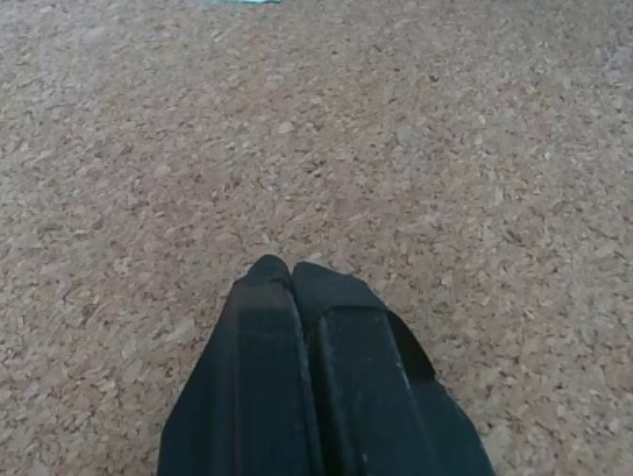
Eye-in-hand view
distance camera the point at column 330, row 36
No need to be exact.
about 16 cm
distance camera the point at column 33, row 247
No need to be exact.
about 12 cm
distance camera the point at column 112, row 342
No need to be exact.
about 10 cm
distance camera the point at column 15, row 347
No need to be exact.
about 10 cm
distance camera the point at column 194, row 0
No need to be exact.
about 17 cm
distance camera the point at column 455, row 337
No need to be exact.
about 11 cm
